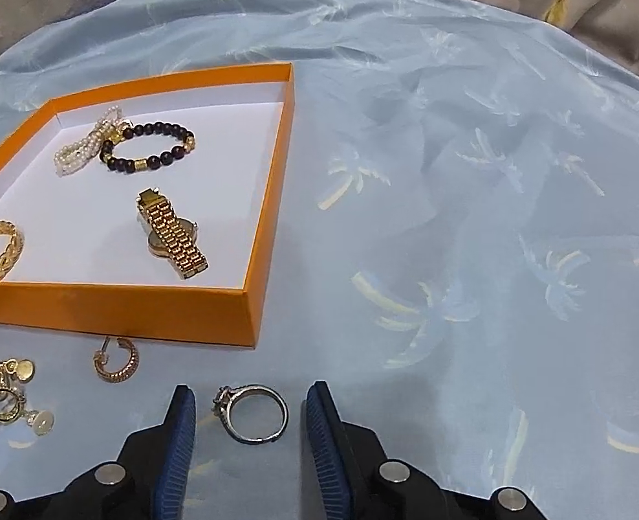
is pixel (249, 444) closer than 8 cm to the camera No
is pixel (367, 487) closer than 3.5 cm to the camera No
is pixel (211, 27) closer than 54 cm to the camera Yes
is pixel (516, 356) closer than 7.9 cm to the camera No
